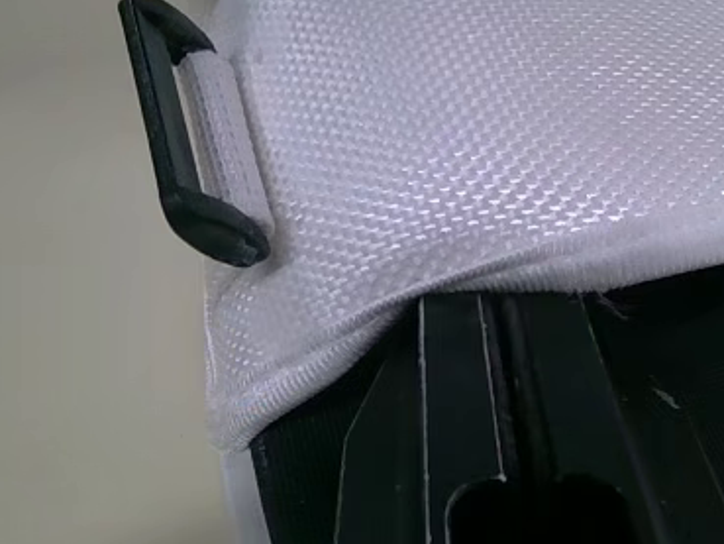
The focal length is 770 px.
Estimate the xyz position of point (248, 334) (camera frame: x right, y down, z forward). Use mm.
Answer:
(-13, 7, 92)

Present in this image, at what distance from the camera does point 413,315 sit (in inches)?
3.04

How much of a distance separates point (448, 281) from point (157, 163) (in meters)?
0.033

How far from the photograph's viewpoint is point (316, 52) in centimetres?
9.9

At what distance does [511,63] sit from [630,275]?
0.097 ft

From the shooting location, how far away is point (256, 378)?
0.297 feet

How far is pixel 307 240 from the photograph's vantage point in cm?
8.8

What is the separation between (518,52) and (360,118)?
0.068ft

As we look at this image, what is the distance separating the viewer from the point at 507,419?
0.063m

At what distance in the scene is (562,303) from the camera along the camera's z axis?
0.071 m

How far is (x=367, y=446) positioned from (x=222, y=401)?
32 millimetres

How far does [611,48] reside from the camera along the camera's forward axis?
0.090 m

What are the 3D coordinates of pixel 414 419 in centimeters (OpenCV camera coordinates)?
(0.4, 1.2, 6.5)

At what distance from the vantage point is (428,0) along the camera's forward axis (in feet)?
0.317

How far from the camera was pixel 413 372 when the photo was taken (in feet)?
0.227

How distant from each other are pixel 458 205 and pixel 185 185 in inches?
1.10

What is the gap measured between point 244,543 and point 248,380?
0.020 metres

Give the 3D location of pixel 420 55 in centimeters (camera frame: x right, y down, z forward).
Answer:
(0.7, -2.6, 9.2)

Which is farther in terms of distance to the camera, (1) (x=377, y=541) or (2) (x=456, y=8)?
(2) (x=456, y=8)

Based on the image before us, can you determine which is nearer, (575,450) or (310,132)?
(575,450)

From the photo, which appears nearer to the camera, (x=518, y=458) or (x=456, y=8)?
(x=518, y=458)
